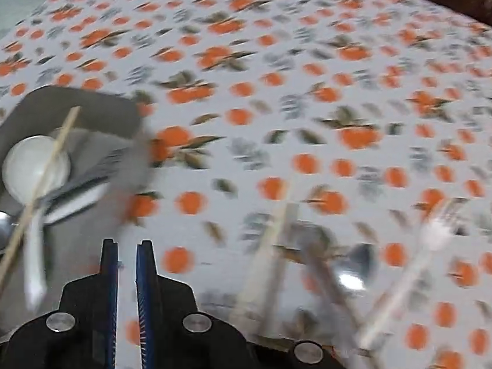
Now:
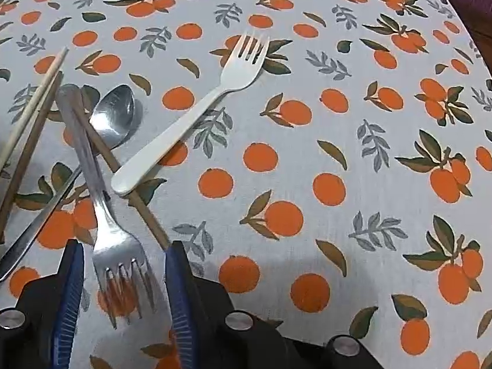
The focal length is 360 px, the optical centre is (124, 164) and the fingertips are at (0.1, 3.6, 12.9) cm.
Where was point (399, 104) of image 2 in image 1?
out of view
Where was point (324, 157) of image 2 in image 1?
[480, 314]
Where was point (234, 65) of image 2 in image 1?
[435, 226]
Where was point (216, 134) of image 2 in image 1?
[420, 292]
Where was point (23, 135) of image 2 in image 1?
[263, 272]
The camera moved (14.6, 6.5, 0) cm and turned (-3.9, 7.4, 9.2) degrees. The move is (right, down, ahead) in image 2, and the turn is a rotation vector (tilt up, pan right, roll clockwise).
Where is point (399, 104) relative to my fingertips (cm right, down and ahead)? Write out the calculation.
Match in image 1: out of view, so can't triangulate
Depth by eye: about 19.9 cm
Right of the camera: about 19.7 cm
Down from the camera: about -4.3 cm
From the fingertips = (right, down, depth) - fingertips = (19.7, -4.3, 19.9) - (0.1, 3.6, 12.9) = (19.6, -7.9, 7.0) cm
Is that point where the fingertips would close? no
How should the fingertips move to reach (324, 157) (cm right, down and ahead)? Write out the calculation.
Match in image 1: (480, 314)
Lens distortion: too large to triangulate
Depth by eye: about 19.2 cm
Right of the camera: about 12.1 cm
Down from the camera: about -0.4 cm
From the fingertips = (right, down, depth) - fingertips = (12.1, -0.4, 19.2) - (0.1, 3.6, 12.9) = (12.0, -4.0, 6.3) cm
Is that point where the fingertips would close? no
